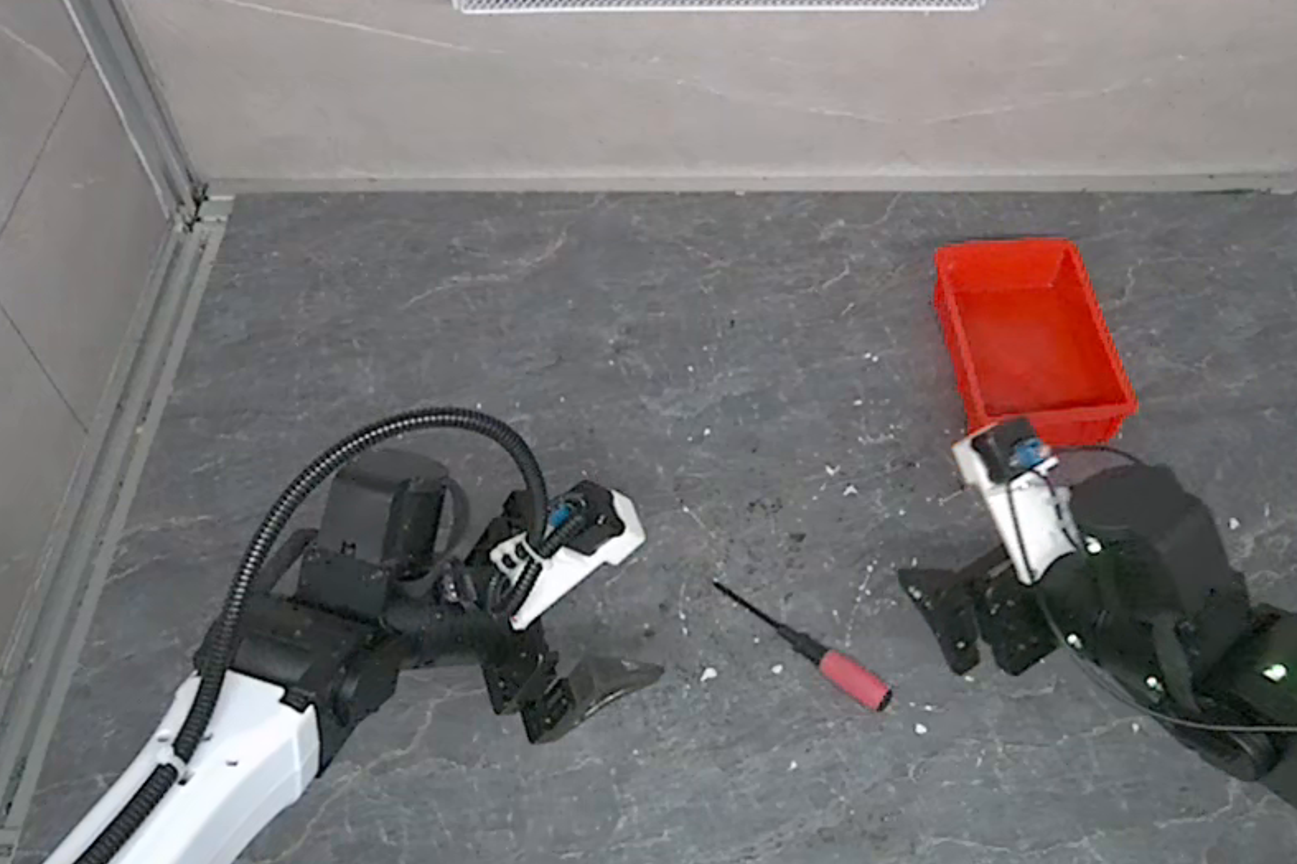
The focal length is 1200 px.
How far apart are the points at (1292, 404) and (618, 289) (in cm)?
61.9
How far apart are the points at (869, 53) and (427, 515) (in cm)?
68.1
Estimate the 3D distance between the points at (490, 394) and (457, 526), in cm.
40.7
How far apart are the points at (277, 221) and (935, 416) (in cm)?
67.9
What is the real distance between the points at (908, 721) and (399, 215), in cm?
68.8
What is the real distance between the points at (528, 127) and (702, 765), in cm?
64.3
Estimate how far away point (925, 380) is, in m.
1.08
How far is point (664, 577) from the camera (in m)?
0.96
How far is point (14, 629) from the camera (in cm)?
98.1
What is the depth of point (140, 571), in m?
0.97
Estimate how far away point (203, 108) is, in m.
1.19
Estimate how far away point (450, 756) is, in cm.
87.0
